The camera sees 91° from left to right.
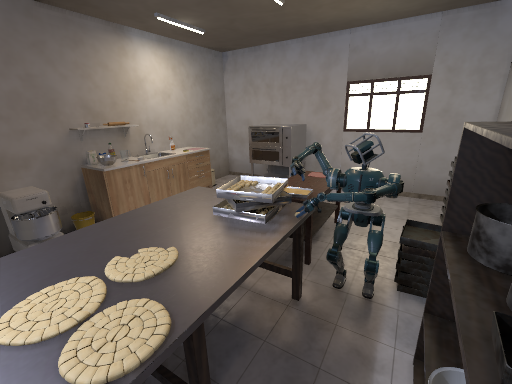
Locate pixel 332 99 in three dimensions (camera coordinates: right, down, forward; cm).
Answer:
(147.0, -177.8, 482.6)

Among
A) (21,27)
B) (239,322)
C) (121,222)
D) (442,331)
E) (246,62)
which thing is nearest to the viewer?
(442,331)

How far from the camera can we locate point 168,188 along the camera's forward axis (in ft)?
14.093

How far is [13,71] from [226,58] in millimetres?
3954

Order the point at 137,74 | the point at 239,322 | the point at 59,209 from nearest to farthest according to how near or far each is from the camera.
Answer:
the point at 239,322, the point at 59,209, the point at 137,74

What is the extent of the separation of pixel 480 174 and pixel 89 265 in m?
1.956

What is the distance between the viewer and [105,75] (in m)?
3.742

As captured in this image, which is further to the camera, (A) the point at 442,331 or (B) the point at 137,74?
(B) the point at 137,74

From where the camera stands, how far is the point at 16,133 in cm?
299.2

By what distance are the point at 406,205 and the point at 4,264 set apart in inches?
189.46

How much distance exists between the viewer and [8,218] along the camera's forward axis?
284.5 cm

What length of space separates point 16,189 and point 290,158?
3915 millimetres

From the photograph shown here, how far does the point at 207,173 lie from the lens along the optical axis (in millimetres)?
5079

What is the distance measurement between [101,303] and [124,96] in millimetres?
3892

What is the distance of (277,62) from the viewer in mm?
5187

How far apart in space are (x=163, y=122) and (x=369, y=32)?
154.74 inches

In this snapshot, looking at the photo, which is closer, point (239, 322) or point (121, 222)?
point (121, 222)

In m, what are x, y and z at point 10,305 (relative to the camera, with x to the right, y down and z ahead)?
(-1.002, 0.463, 1.024)

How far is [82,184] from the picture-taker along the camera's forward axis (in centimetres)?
367.7

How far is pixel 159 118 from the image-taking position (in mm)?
4626

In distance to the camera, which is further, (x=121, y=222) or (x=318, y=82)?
(x=318, y=82)

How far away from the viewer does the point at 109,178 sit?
3.422m

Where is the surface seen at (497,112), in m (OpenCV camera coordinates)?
(3.546, -1.167, 3.687)
